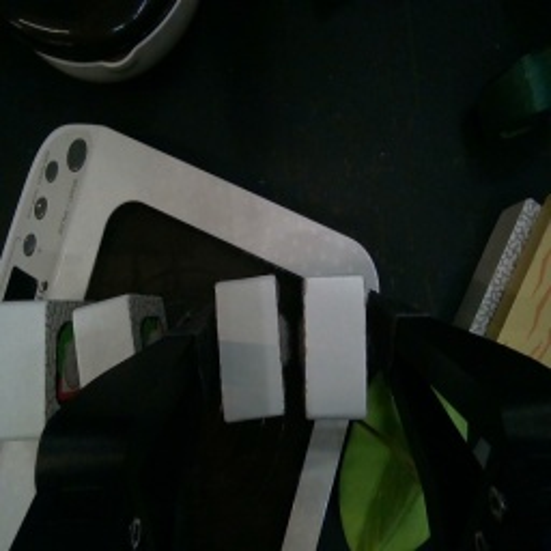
Query: I'd like the distance from the camera to the point at <130, 205>.
Result: 168 millimeters
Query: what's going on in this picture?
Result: a black gripper with pale, blocky fingertips is held over a dark surface with a white-framed device that has round buttons, something leafy green, and a few other items around it.
Query: From this vantage point, how far off is the surface at <328, 384>?
Result: 115 millimeters
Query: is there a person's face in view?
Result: no, no face here
